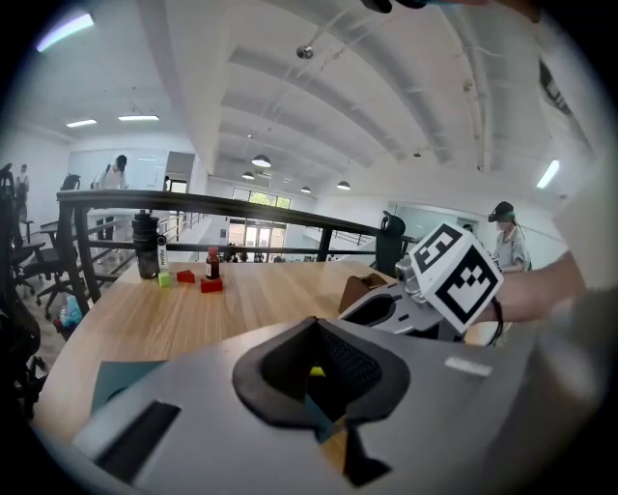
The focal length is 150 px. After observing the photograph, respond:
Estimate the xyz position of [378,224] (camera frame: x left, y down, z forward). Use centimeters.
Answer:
(-247.0, -76.3, 505.0)

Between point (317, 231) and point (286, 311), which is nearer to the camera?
point (286, 311)

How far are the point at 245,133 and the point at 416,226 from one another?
714.5cm

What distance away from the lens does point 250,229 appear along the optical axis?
6546mm

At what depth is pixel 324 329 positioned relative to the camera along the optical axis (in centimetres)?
9.2

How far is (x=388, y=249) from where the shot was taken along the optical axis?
1016 mm

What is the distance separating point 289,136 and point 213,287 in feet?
17.894

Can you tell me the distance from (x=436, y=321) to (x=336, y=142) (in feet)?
18.355

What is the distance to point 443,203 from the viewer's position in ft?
10.979

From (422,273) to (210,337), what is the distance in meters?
0.358

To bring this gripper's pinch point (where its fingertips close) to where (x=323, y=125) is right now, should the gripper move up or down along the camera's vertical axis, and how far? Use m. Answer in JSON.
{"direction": "up", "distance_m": 3.616}

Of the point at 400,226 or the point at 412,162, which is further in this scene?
the point at 412,162

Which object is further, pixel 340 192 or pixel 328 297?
pixel 340 192

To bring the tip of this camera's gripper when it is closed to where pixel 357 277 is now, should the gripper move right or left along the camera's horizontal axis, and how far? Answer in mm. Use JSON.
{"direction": "right", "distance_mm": 116}

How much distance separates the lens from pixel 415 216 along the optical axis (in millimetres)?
4940

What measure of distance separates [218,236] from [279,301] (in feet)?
24.181

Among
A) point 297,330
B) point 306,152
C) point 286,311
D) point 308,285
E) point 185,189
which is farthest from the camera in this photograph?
point 306,152

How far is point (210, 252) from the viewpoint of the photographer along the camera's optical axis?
1.347ft

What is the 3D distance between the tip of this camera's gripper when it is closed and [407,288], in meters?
0.102

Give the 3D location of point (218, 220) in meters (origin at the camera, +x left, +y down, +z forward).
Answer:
(4.299, -1.153, 6.117)

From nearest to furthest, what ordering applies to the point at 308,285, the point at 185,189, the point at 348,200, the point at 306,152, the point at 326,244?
the point at 308,285
the point at 326,244
the point at 185,189
the point at 306,152
the point at 348,200

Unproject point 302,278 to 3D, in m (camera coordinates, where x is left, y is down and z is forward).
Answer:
(0.033, 0.137, 0.587)

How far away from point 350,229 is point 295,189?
5.860 m

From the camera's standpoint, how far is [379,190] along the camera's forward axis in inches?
195.59

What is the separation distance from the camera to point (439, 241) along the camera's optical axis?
4.62 inches

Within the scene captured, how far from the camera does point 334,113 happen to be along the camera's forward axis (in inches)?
118.57

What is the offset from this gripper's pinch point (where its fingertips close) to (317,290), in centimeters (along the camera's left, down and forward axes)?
(-1.6, 11.0, 40.7)
